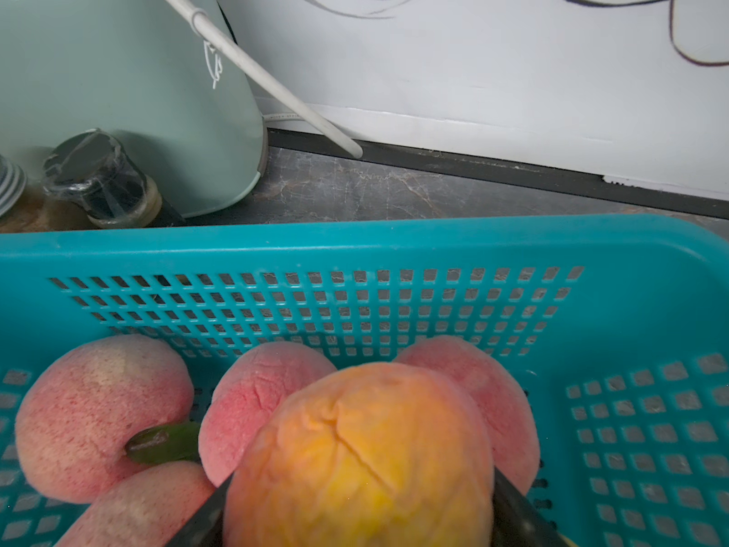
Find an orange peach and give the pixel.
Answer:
(364,454)

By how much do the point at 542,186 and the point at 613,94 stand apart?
0.082 metres

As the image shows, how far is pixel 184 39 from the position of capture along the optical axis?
0.176 meters

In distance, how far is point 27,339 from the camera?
0.163 metres

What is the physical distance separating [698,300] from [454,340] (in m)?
0.094

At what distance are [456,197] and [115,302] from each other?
251mm

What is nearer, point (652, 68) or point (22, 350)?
point (22, 350)

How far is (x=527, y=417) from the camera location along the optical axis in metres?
0.130

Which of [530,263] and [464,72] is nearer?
[530,263]

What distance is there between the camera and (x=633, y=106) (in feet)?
0.829

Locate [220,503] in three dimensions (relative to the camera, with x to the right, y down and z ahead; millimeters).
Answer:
(-34, 50, 72)

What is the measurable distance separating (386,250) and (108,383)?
0.140 m

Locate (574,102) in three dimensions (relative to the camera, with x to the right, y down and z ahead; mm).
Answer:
(182, -138, 262)

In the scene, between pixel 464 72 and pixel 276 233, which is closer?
pixel 276 233

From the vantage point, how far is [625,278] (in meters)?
0.132

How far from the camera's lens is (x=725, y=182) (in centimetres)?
26.9

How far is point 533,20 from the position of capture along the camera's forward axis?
0.232 metres

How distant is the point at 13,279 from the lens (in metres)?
0.148
